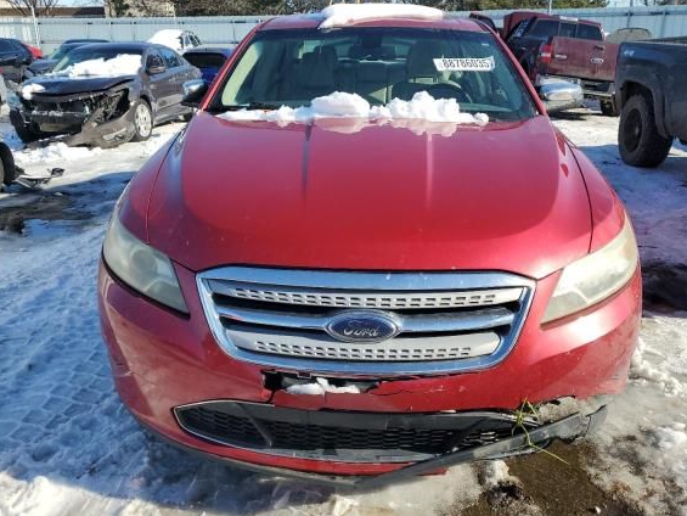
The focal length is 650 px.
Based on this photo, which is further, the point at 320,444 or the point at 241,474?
the point at 241,474

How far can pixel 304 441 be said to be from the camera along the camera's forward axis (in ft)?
6.68

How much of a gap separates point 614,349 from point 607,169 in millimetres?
5963

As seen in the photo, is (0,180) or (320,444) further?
(0,180)

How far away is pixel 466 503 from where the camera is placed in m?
2.34

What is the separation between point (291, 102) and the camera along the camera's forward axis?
3384 millimetres

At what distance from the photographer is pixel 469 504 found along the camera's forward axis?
2.34 meters

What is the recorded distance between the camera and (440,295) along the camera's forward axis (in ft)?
6.22

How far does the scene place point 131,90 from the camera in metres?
9.88

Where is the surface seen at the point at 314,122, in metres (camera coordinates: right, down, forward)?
(-0.13, -0.61, 2.95)

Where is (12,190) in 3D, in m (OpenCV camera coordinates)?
(-3.67, -0.75, 7.31)

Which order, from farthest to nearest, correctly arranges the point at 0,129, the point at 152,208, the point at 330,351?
the point at 0,129, the point at 152,208, the point at 330,351

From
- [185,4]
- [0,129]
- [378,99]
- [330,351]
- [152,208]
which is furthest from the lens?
[185,4]

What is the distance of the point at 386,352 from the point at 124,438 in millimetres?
1327

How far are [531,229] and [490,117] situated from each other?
1.26 meters

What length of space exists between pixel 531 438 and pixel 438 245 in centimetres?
67

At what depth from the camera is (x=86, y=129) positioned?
922 cm

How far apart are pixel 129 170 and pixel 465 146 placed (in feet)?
21.0

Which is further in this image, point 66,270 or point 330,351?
point 66,270

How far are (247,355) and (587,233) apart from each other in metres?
1.16

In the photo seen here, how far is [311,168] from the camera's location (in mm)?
2391

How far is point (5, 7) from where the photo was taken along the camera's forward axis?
57511 mm

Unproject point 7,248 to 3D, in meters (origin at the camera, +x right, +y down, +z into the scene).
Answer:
(-2.65, -0.07, 5.19)
